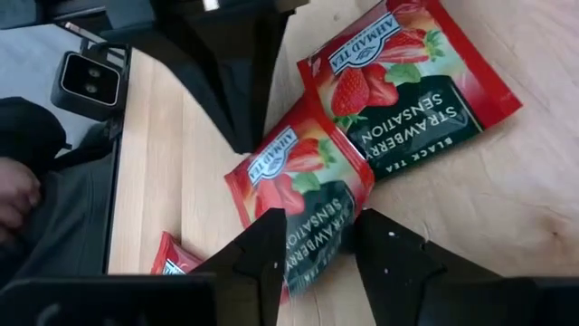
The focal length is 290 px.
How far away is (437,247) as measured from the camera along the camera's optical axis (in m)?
0.071

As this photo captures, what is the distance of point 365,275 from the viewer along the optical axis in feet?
0.300

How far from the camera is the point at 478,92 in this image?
3.45 inches

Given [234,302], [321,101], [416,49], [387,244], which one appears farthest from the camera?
[321,101]

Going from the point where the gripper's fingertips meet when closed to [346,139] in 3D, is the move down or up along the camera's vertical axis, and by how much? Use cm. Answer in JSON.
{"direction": "up", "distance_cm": 2.7}

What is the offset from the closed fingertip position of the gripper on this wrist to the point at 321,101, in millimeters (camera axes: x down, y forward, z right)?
(-44, 10, 2)

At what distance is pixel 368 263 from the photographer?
0.088 metres

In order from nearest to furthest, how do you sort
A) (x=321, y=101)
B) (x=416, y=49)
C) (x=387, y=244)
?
(x=387, y=244) < (x=416, y=49) < (x=321, y=101)

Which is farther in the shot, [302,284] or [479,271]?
[302,284]

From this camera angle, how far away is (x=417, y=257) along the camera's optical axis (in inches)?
2.60

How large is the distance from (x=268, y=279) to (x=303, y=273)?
43 millimetres

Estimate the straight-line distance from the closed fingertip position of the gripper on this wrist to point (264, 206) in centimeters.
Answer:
2.7

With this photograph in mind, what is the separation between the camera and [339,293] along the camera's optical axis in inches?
4.34

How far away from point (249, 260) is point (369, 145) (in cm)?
6.2

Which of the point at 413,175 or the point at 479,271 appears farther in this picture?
the point at 413,175

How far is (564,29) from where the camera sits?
0.284 feet

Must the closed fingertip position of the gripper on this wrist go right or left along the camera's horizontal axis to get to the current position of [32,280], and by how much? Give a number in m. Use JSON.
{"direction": "left", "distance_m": 0.041}

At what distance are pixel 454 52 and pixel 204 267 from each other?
9.6 cm

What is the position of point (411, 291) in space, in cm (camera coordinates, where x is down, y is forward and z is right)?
(2.8, 6.4, 2.7)

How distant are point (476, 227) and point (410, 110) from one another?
0.137ft

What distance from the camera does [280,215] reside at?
0.095m

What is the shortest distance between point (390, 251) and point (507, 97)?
0.057 metres

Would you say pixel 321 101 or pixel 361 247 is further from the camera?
pixel 321 101

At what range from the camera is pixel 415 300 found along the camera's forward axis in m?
0.063

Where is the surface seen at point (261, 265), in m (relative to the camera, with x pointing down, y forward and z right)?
(0.021, 0.062, -0.006)

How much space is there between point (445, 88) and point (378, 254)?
5.6 cm

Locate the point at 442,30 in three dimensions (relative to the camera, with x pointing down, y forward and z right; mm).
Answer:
(-44, 95, 50)
